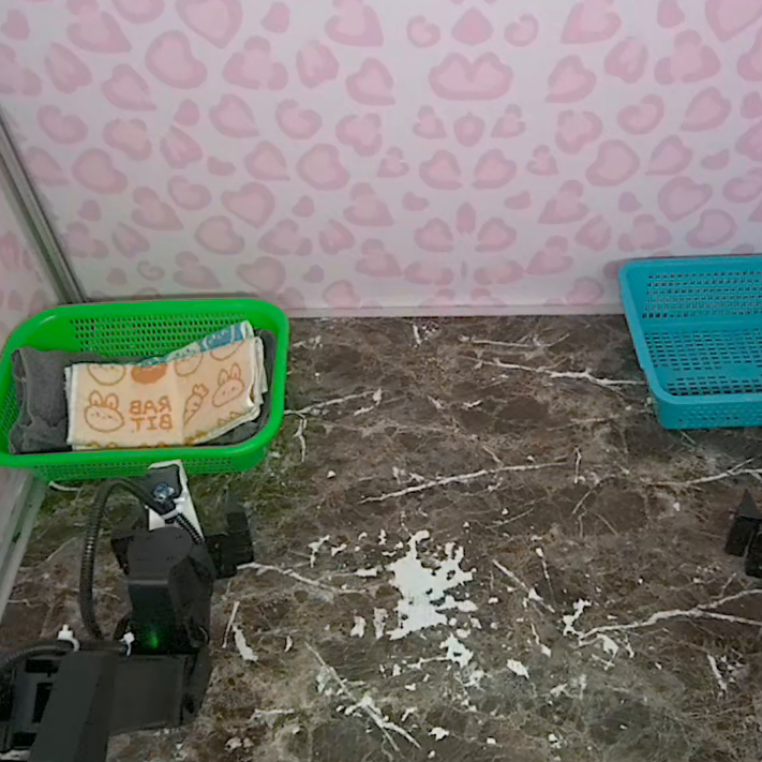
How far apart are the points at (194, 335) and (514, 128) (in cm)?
50.5
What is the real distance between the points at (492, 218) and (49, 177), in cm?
60.5
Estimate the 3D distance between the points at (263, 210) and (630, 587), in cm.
69.8
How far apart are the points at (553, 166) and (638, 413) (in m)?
0.356
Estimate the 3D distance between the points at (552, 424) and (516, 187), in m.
0.330
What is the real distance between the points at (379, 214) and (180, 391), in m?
0.367
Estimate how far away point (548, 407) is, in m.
1.115
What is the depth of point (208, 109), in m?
1.010
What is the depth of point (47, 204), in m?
1.110
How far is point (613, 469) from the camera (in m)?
1.050
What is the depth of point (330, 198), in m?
1.113
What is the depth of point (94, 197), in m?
1.110
